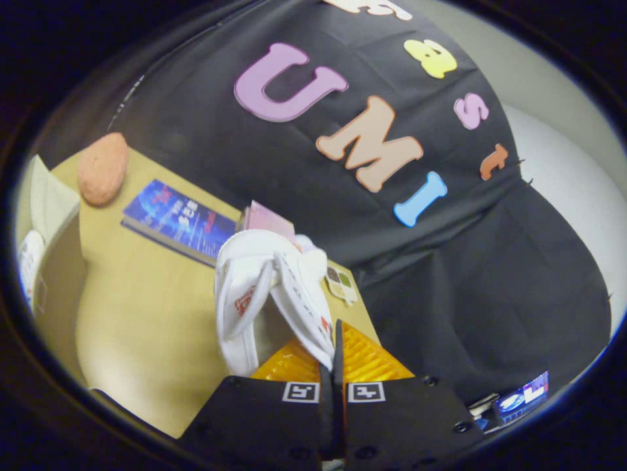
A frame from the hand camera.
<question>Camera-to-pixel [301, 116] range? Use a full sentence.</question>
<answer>In this image, the depth of pixel [301, 116] is roughly 0.620 m.</answer>
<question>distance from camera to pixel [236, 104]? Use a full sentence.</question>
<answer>From the look of it, pixel [236, 104] is 0.550 m from the camera.</answer>
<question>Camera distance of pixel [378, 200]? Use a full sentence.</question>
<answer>The depth of pixel [378, 200] is 0.891 m.</answer>
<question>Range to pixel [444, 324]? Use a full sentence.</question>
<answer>The distance between the lens and pixel [444, 324] is 0.825 m.</answer>
